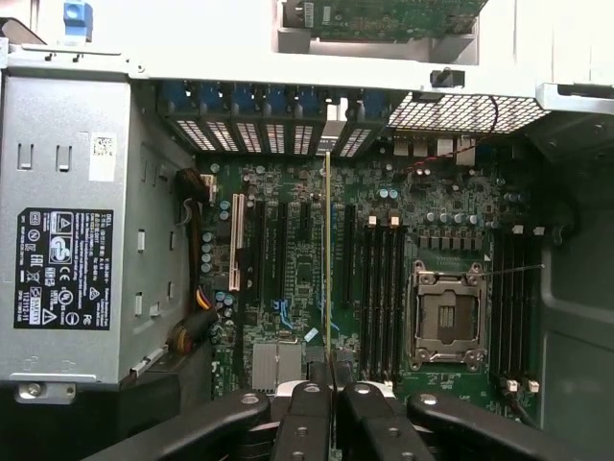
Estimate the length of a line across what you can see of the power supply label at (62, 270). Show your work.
Actual size ≈ 6.3 cm
Endpoints: (61, 329), (65, 210)
Size in the image = √((65 - 61)² + (329 - 210)²) = 119 px
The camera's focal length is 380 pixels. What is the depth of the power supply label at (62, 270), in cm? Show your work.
Distance from the camera = focal length · actual size / size in the image = 380 · 6.3 / 119 = 20.1 cm
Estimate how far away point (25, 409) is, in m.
0.198
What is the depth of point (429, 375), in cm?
35.2
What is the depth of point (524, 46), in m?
0.383
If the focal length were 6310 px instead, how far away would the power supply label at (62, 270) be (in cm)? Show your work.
Distance from the camera = focal length · actual size / size in the image = 6310 · 6.3 / 119 = 334.1 cm
